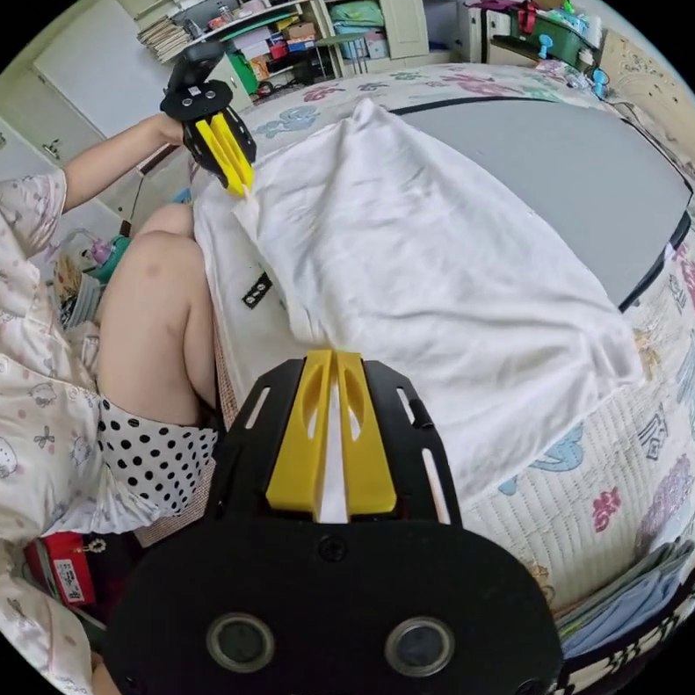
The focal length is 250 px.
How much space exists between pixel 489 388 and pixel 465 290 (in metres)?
0.14

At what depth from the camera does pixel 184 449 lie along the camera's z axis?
0.45 meters

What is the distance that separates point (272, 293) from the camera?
385 mm

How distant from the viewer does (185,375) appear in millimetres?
456

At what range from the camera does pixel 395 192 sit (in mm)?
389

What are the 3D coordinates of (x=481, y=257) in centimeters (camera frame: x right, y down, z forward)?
(19.7, -13.4, 32.3)

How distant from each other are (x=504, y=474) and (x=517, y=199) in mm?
439

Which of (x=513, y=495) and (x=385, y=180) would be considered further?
(x=385, y=180)

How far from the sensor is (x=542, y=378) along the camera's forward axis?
263 millimetres

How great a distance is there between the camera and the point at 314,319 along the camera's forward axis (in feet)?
1.15

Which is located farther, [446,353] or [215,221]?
[215,221]

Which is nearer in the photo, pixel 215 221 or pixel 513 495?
pixel 513 495

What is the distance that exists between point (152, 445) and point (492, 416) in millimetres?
596

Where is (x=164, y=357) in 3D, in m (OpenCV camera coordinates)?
(-0.349, 0.014, 0.395)

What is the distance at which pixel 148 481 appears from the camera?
359 millimetres

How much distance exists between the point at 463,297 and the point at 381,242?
147 mm

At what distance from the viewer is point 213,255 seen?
0.44 m

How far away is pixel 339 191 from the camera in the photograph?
0.41 metres

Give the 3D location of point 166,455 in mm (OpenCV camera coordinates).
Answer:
(-384, 225, 406)

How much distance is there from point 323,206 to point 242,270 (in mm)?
186

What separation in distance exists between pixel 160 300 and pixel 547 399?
25.00 inches
